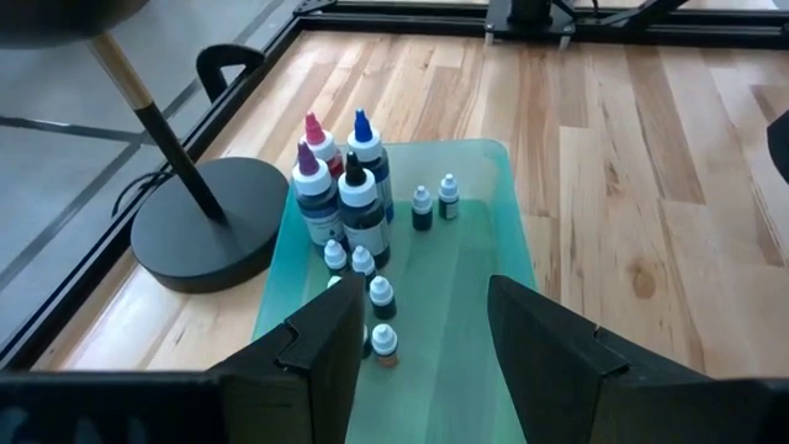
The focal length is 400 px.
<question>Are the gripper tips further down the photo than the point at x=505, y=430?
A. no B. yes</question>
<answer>A</answer>
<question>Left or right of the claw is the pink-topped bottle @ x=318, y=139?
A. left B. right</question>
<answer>A</answer>
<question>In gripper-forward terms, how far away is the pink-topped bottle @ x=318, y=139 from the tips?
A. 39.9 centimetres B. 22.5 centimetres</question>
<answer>B</answer>
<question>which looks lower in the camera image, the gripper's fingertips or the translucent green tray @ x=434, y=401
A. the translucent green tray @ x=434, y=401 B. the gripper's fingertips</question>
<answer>A</answer>
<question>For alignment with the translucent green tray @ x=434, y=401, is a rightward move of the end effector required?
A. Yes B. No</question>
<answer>A</answer>
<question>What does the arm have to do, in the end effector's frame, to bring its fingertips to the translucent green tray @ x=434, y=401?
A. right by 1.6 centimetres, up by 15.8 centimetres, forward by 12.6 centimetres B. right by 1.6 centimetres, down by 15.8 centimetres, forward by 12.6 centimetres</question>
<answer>B</answer>
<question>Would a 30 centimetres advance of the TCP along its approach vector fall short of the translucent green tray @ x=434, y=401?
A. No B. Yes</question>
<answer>A</answer>
